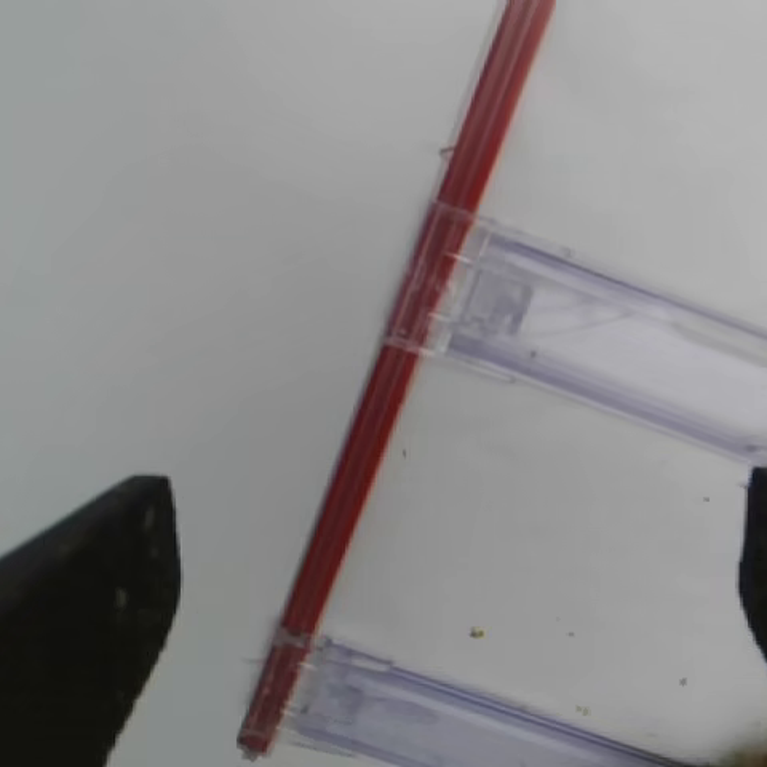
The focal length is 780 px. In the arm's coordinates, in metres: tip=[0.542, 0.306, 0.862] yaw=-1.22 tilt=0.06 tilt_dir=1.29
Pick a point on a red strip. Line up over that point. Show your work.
Red strip: at (523, 24)
Going straight down, the gripper lands at: (472, 338)
Gap right in the picture ~ 0.011 m
Gap up in the picture ~ 0.077 m
Picture right, in the arm's axes = (cos(yaw), sin(yaw)) = (cos(-1.22), sin(-1.22)) = (0.344, -0.939)
Picture up, in the arm's axes = (-sin(yaw), cos(yaw)) = (0.939, 0.344)
Move = gap right * picture right + gap up * picture up = 0.011 * (0.344, -0.939) + 0.077 * (0.939, 0.344) = (0.076, 0.016) m
Target = tip + move = (0.542, 0.306) + (0.076, 0.016) = (0.618, 0.322) m
Distance to move = sqrt(0.076**2 + 0.016**2) = 0.078 m
Lined up before the move (within 0.02 m)? 0.078 >= 0.02, so no
